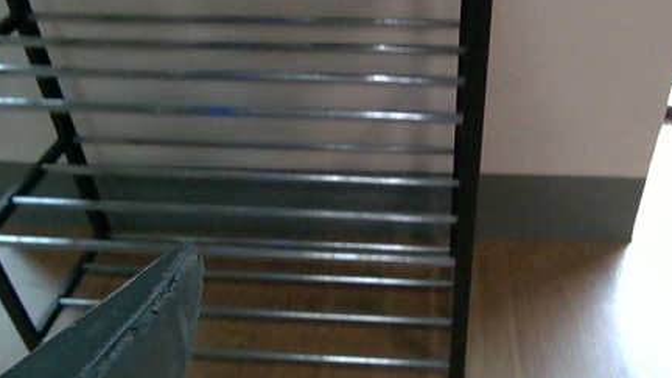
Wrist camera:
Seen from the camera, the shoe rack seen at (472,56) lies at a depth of 19.0 inches.
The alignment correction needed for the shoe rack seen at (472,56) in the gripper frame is 1.5 inches to the right and 4.9 inches down.
